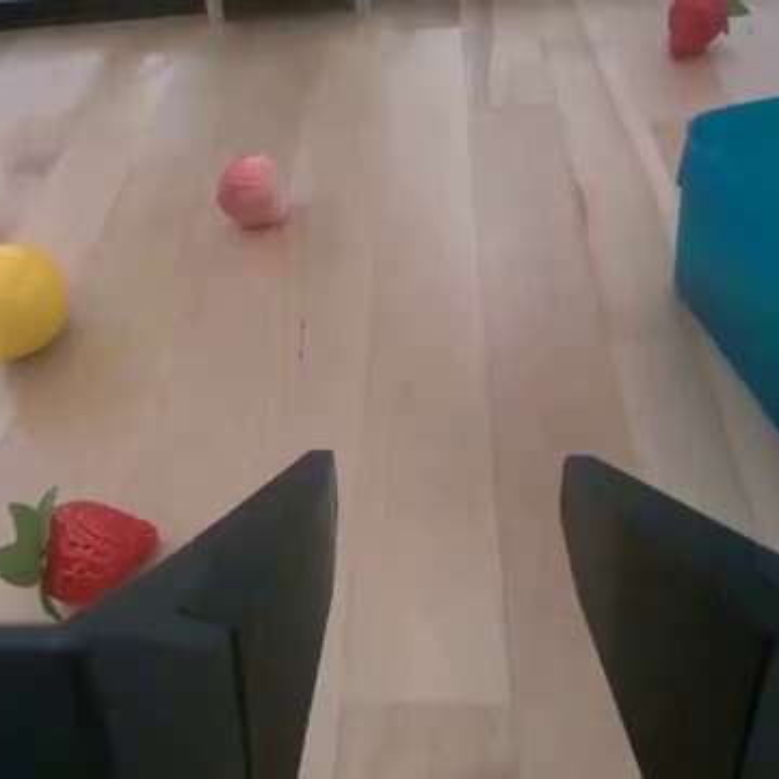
Give the two-axis move, ignoring depth, that centers the gripper on the small strawberry at (x=81, y=550).

left 10.1 centimeters and down 6.5 centimeters

Compared with the jaws, is the lemon at (x=7, y=295) on the left or the right?

left

What's the depth to the small strawberry at (x=81, y=550)?

21.2 centimeters

How far ahead of the fingertips, along the approach axis, is the lemon at (x=7, y=295)?

17.6 centimeters

